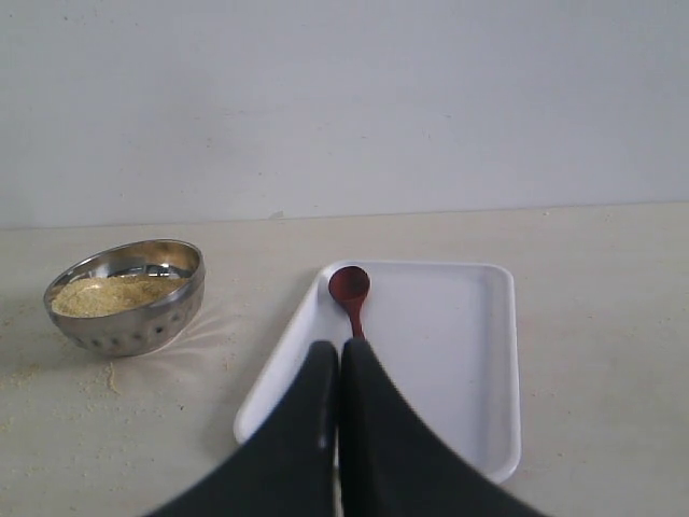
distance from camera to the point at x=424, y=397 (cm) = 40.0
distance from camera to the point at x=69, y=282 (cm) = 50.4
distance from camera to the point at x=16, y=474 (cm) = 38.1
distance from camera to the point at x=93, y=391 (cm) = 45.4
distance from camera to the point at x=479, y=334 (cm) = 46.0
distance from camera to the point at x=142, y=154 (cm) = 72.4
